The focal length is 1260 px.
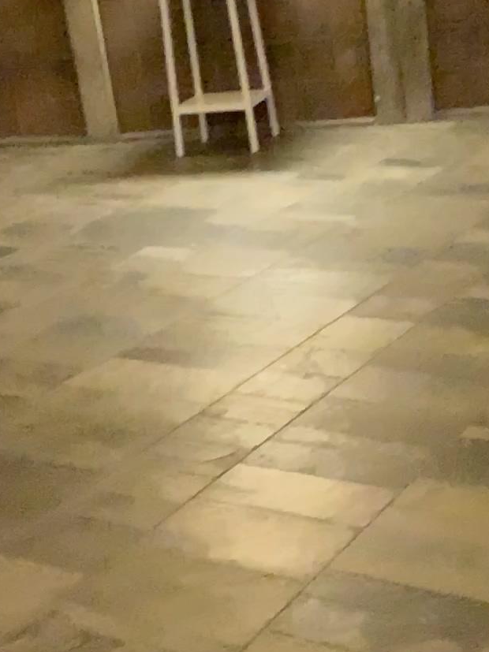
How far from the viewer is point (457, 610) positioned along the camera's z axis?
2574 mm

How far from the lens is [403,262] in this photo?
4812 millimetres

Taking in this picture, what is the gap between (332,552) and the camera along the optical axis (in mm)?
2883

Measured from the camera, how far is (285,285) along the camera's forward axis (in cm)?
472

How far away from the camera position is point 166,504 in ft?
10.6

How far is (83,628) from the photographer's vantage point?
272cm

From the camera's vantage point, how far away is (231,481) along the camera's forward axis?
130 inches
